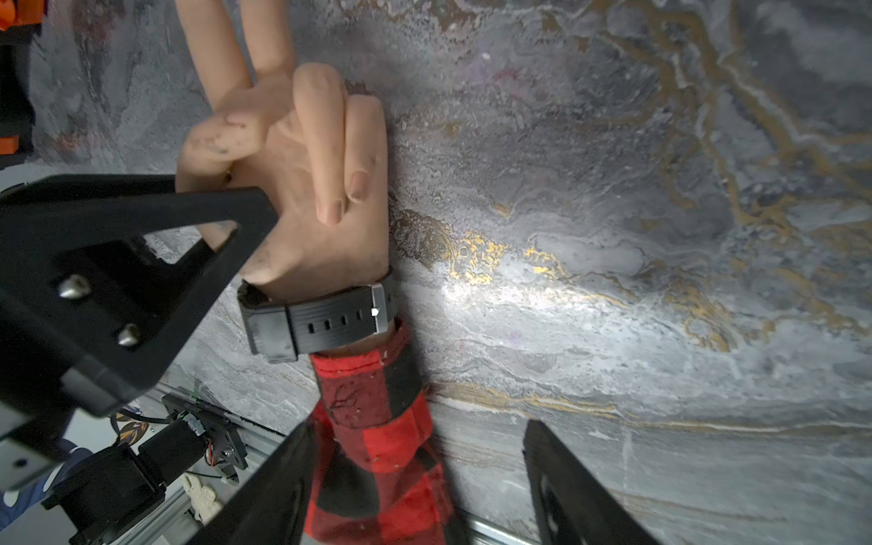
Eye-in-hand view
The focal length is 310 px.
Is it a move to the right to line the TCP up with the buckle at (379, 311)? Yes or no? No
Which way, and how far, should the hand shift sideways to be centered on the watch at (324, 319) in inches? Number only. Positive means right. -1.9
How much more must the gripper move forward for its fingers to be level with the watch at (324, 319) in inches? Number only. 2.3
